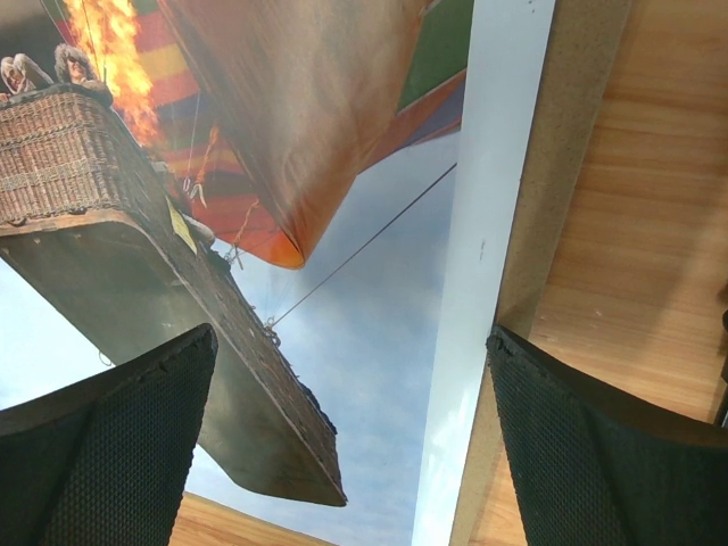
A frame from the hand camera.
How far off is the point at 621,371 from whoever took this picture, in mm? Digits only.
147
Range to the point at 157,464, in mm? Digits only.
109
Measure how far the point at 468,163 and the point at 471,266 are from each other. In mm, please. Digits only.
31
Taking depth into account, what's the distance between the point at 157,464 and the point at 118,77, in mm? Digits only.
107
